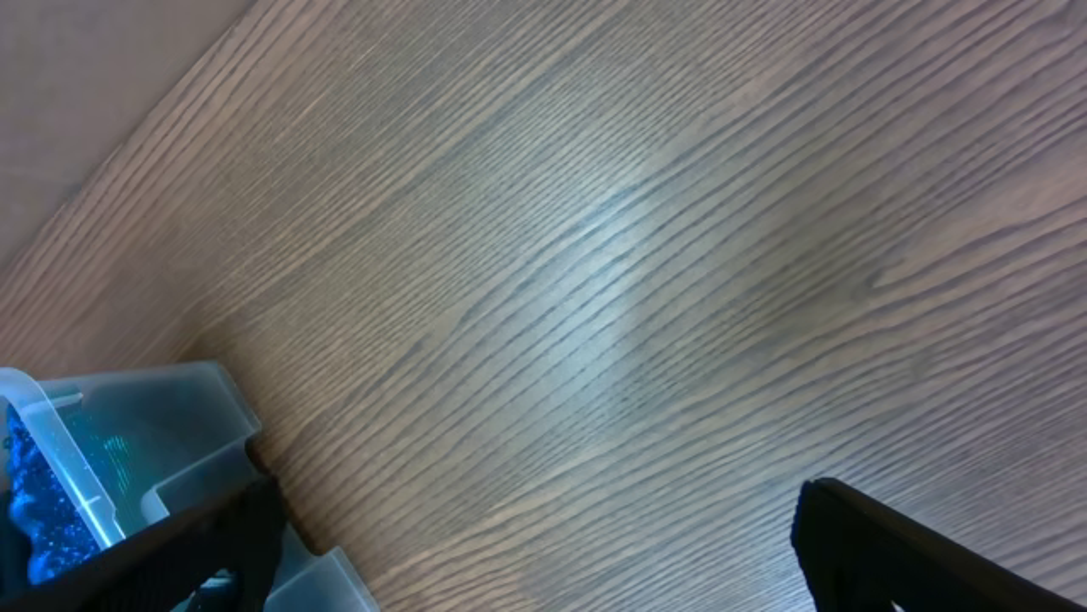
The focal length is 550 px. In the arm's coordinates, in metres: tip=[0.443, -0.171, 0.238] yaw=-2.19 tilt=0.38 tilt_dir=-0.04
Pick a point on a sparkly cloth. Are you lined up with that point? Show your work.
Sparkly cloth: pixel (46, 519)
Going straight down, the gripper lands at: (628, 317)
Error right in the image: about -0.307 m
Error up in the image: about -0.108 m
Image right, in the arm's axes = (cos(yaw), sin(yaw)) = (cos(-2.19), sin(-2.19)) = (-0.580, -0.814)
Image up, in the arm's axes = (-sin(yaw), cos(yaw)) = (0.814, -0.580)
Move = error right * image right + error up * image up = -0.307 * (-0.580, -0.814) + (-0.108) * (0.814, -0.580) = (0.090, 0.313) m
New position = tip + move = (0.443, -0.171) + (0.090, 0.313) = (0.533, 0.142) m
Length of the move = sqrt(0.090^2 + 0.313^2) = 0.326 m
Lined up (within 0.02 m)? 0.326 >= 0.02, so no
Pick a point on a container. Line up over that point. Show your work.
Container: pixel (141, 434)
Going straight down, the gripper lands at: (628, 317)
Error right in the image: about -0.282 m
Error up in the image: about -0.071 m
Image right, in the arm's axes = (cos(yaw), sin(yaw)) = (cos(-2.19), sin(-2.19)) = (-0.580, -0.814)
Image up, in the arm's axes = (-sin(yaw), cos(yaw)) = (0.814, -0.580)
Move = error right * image right + error up * image up = -0.282 * (-0.580, -0.814) + (-0.071) * (0.814, -0.580) = (0.106, 0.271) m
New position = tip + move = (0.443, -0.171) + (0.106, 0.271) = (0.549, 0.100) m
Length of the move = sqrt(0.106^2 + 0.271^2) = 0.291 m
Already lined up (within 0.02 m)? 0.291 >= 0.02, so no
